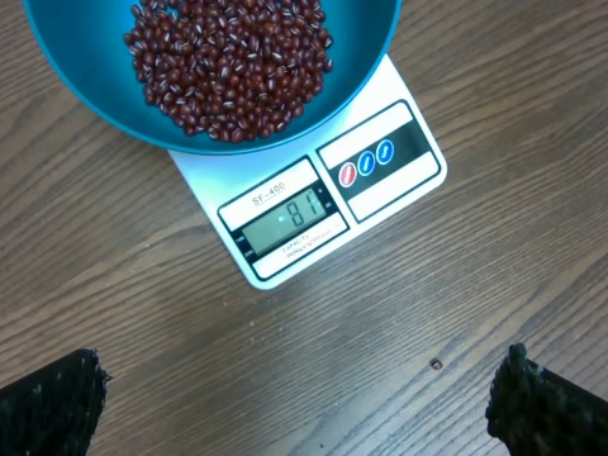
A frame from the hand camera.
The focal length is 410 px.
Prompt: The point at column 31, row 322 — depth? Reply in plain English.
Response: The camera depth at the point at column 31, row 322 is 27.0 centimeters.

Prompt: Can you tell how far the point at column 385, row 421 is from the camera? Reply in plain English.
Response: The point at column 385, row 421 is at a depth of 28.4 centimeters.

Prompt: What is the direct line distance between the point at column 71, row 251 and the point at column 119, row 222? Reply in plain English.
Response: distance from the point at column 71, row 251 to the point at column 119, row 222 is roughly 3.7 centimeters

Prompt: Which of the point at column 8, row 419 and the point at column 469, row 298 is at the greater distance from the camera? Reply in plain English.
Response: Measured from the camera, the farther of the point at column 8, row 419 and the point at column 469, row 298 is the point at column 469, row 298.

